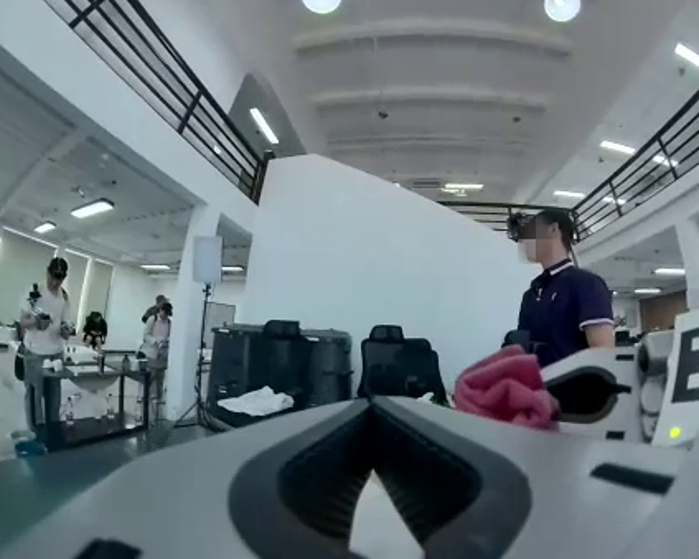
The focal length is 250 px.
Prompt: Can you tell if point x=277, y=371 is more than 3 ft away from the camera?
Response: yep

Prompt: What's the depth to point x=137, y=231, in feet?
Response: 13.0 ft

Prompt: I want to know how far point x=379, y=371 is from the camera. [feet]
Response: 7.7 ft

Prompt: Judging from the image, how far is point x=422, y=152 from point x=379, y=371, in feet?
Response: 21.9 ft

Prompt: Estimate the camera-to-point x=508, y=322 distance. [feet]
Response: 8.7 ft

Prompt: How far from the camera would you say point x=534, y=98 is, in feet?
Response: 13.8 ft

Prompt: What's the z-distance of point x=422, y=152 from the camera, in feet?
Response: 22.0 ft

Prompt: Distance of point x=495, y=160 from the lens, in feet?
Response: 21.2 ft

